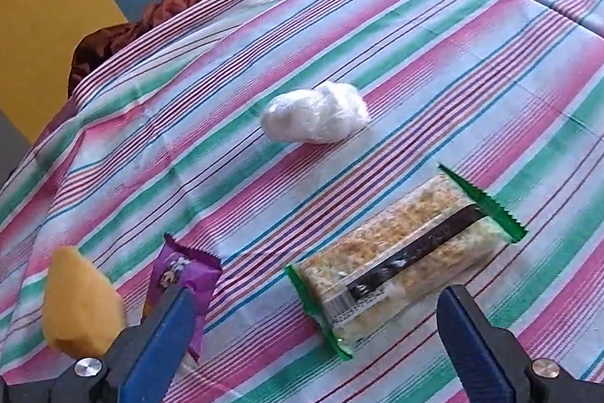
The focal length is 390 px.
- Coming at the green-edged cracker pack from the same side as the purple packet at column 201, row 275: is that the left or right in the camera image?
= left
- Which object has less sideways clearance from the picture's right border, the yellow sponge or the white wad?
= the white wad
- Would lifting the yellow sponge straight up in the picture leave it on the left side of the image?
= yes
- In the camera image, which way does the gripper travel when it goes straight from the purple packet at column 201, row 275 over to the green-edged cracker pack: left or right?
= right
